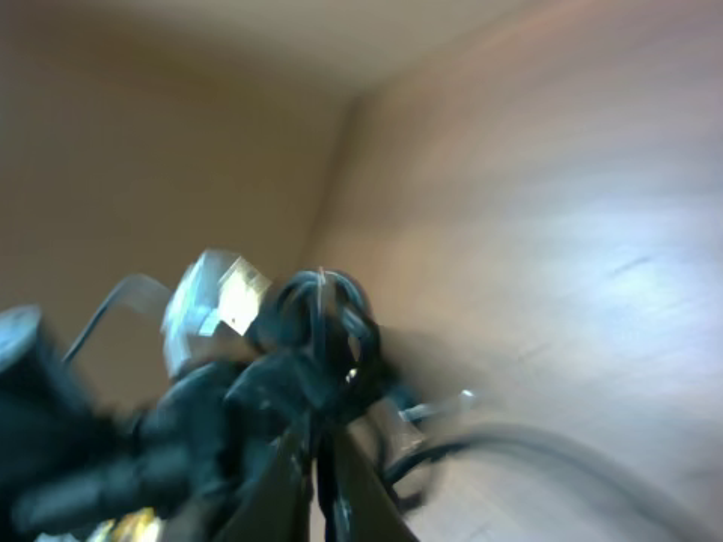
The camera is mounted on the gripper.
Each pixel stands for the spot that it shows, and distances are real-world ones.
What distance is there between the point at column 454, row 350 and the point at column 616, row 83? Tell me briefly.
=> 302 mm
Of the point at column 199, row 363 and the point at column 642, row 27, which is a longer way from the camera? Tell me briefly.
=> I'd go with the point at column 642, row 27.
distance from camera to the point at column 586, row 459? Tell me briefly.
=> Maybe 391 mm.
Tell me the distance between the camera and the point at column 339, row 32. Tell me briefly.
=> 767 mm.
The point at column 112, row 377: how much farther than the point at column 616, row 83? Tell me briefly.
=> Roughly 369 mm farther from the camera.
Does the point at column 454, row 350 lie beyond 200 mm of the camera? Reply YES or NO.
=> YES.
